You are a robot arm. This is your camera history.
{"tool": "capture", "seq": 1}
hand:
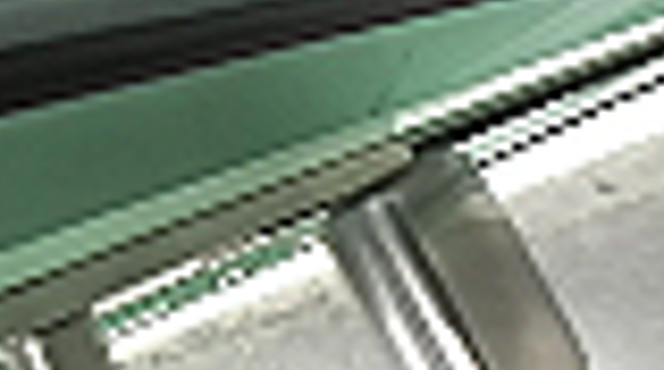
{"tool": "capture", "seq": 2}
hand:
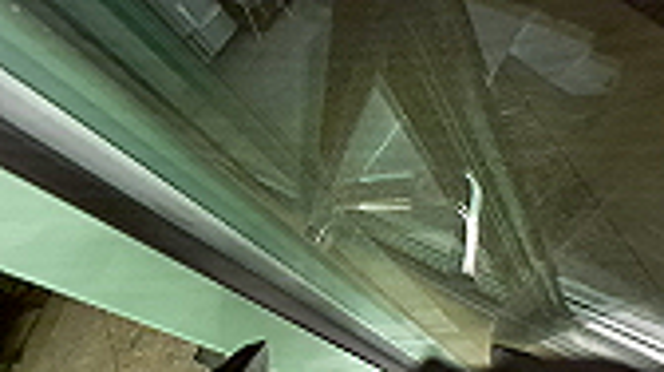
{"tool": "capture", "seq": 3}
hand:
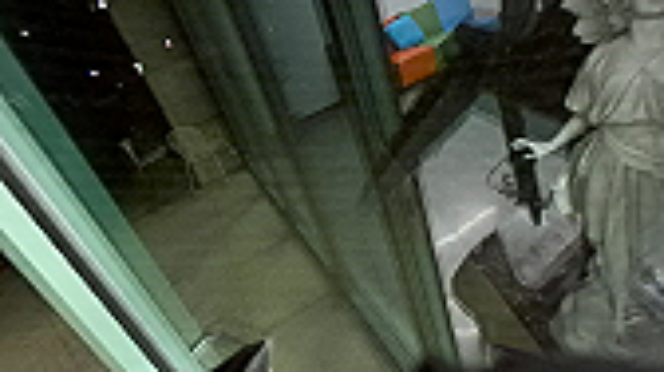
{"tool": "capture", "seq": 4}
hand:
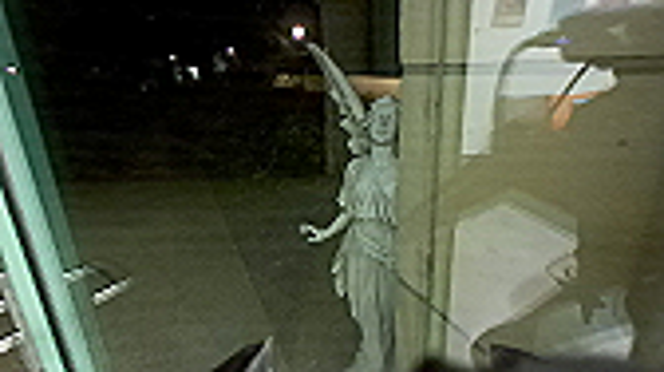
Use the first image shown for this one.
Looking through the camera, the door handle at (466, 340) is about 13 cm away.
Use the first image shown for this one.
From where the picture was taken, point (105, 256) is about 17 cm away.
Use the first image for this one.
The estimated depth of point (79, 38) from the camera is 12 cm.
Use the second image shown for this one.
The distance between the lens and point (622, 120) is 14 cm.
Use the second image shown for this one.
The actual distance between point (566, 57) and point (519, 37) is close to 2 cm.
